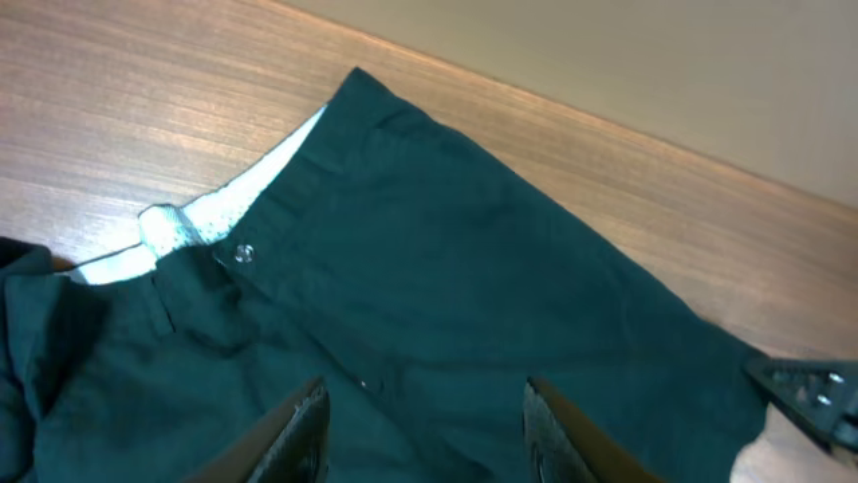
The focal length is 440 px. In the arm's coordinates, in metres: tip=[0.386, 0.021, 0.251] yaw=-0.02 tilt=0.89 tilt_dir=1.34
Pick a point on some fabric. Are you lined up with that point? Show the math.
Fabric: pixel (404, 279)
Where the gripper would land, going straight down: (338, 417)
Gap right in the picture ≈ 0.047 m
Gap up in the picture ≈ 0.112 m
Picture right, in the arm's axes = (cos(yaw), sin(yaw)) = (cos(-0.02), sin(-0.02)) = (1.000, -0.020)
Picture up, in the arm's axes = (-sin(yaw), cos(yaw)) = (0.020, 1.000)
Move = gap right × picture right + gap up × picture up = 0.047 × (1.000, -0.020) + 0.112 × (0.020, 1.000) = (0.049, 0.111) m
Goal = tip + move = (0.386, 0.021) + (0.049, 0.111) = (0.435, 0.132) m
Distance to move = √(0.049² + 0.111²) = 0.121 m
Lined up (within 0.02 m)? 0.121 ≥ 0.02, so no
